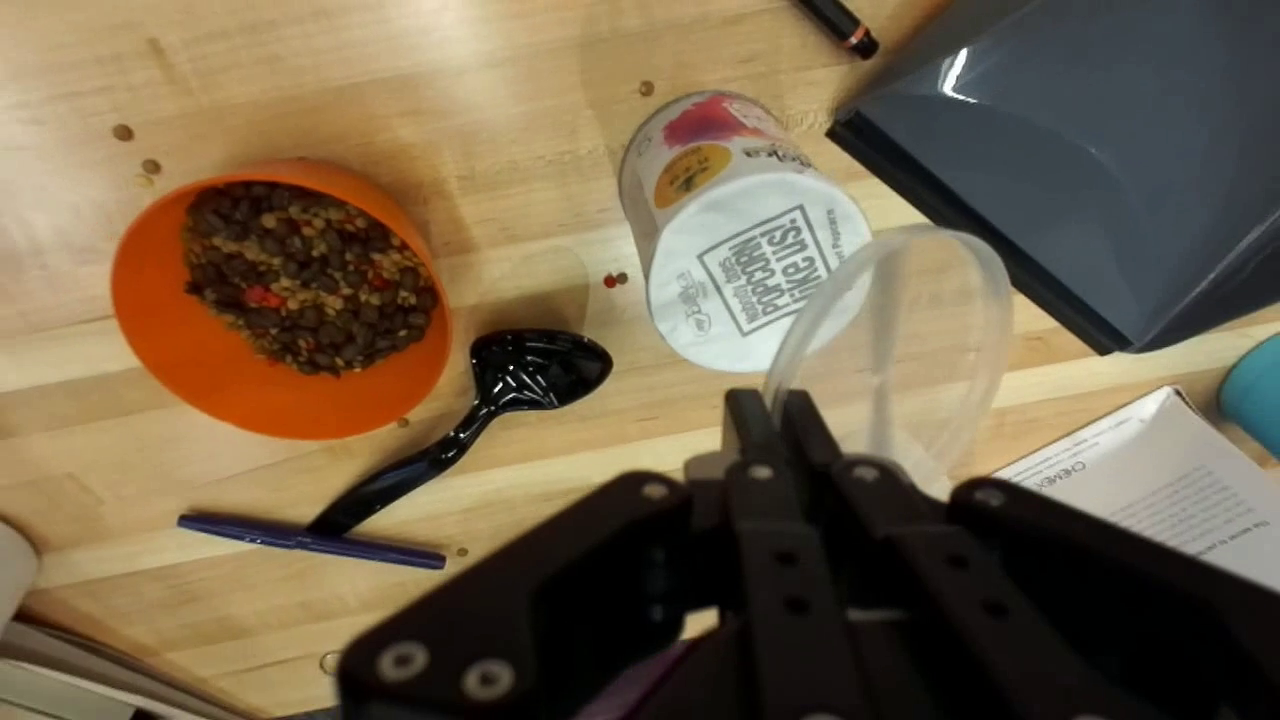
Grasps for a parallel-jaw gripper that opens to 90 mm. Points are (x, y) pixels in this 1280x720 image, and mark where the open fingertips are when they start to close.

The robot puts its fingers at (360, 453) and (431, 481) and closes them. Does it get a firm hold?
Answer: Yes

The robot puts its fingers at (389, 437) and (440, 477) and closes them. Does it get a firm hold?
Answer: Yes

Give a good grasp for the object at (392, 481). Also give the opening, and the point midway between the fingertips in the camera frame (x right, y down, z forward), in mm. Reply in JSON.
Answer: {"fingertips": [[421, 399], [437, 491]], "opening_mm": 65, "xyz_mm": [-110, 45, 380]}

